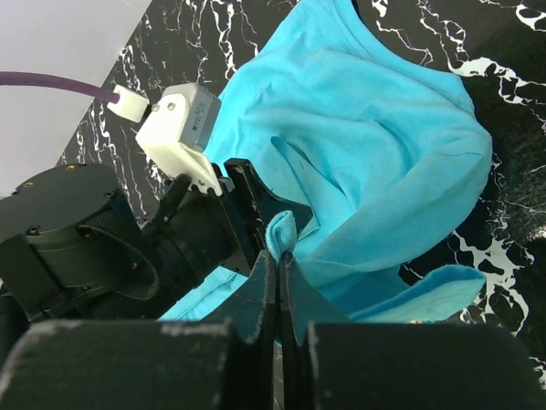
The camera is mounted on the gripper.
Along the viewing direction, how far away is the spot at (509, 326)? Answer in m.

0.257

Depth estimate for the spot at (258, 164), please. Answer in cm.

41.3

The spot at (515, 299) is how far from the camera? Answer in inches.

10.0

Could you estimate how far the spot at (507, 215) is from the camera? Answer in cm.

26.2

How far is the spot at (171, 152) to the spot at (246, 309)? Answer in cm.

16.9

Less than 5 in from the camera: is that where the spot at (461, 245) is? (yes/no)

no

